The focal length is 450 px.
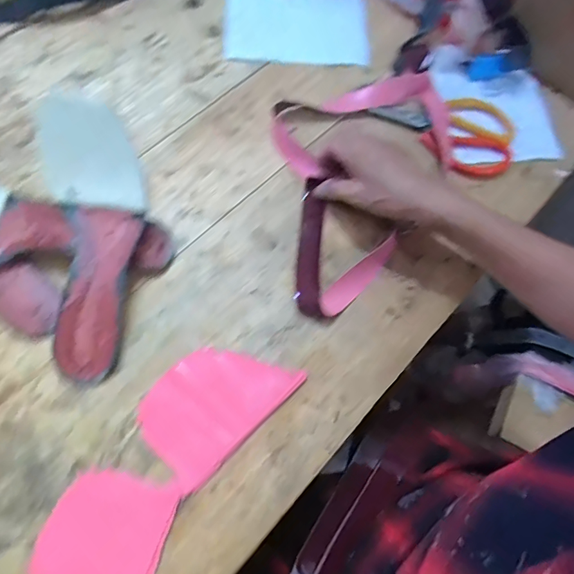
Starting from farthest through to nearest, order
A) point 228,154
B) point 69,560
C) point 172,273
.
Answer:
1. point 228,154
2. point 172,273
3. point 69,560

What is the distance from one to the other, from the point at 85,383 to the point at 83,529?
116mm

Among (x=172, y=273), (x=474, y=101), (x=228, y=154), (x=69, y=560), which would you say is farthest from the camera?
(x=474, y=101)

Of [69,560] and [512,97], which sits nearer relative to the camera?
[69,560]

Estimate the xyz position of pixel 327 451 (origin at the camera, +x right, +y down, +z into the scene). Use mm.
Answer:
(36, 145, 399)

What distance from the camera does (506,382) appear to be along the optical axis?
652 mm

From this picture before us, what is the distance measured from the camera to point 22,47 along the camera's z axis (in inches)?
21.50

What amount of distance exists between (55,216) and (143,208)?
0.08 metres

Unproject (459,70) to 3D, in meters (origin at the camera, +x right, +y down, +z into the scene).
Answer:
(0.230, -0.290, 0.605)

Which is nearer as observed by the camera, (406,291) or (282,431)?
(282,431)

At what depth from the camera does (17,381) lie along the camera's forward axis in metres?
0.40

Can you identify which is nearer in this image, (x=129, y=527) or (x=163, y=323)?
(x=129, y=527)

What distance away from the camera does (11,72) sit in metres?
0.53

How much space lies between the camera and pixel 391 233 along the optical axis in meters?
0.48

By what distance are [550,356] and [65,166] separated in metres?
0.65

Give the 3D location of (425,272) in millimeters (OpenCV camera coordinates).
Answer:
(149, -16, 488)

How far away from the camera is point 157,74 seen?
538 mm

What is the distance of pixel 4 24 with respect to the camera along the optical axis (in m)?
0.57

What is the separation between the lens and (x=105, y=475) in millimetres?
375

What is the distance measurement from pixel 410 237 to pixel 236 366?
227 mm

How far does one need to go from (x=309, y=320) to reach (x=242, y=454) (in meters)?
0.14

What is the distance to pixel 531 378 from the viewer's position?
0.64 meters

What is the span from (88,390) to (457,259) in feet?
1.26
